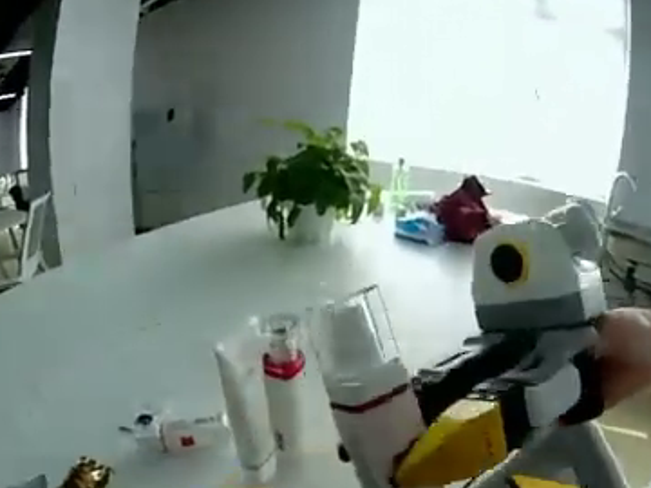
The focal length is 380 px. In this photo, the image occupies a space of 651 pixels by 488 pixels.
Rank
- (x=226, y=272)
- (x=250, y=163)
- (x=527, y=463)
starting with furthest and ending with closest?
(x=250, y=163)
(x=226, y=272)
(x=527, y=463)

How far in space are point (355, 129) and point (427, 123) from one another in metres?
0.509

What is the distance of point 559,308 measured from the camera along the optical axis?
0.177 m

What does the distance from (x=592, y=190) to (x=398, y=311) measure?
1.939m

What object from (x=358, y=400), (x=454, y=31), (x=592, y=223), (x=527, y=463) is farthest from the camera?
(x=454, y=31)

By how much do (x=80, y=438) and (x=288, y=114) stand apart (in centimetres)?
265.7

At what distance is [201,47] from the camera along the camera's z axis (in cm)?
296.5

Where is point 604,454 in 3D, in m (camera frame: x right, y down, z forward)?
(0.201, 0.145, 0.189)

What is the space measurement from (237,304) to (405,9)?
237.1 centimetres

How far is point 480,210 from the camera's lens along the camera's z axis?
1173 millimetres

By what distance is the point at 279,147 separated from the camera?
9.316ft

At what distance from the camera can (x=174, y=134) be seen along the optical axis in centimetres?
327.1

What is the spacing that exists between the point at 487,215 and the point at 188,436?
1096mm

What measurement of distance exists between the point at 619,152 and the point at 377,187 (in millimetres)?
1666

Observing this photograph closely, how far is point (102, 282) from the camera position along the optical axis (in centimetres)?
85.2

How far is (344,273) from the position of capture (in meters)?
0.906

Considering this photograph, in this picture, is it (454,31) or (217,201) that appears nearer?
(454,31)

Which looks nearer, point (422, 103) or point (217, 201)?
point (422, 103)

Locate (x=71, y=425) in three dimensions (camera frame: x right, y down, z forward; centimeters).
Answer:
(-35.9, 22.4, 39.6)

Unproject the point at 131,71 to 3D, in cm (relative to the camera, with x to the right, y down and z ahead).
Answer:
(-157.5, -144.1, 257.9)

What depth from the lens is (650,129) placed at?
5.147 feet

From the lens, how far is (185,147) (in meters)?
3.241

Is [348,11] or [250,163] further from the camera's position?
[250,163]
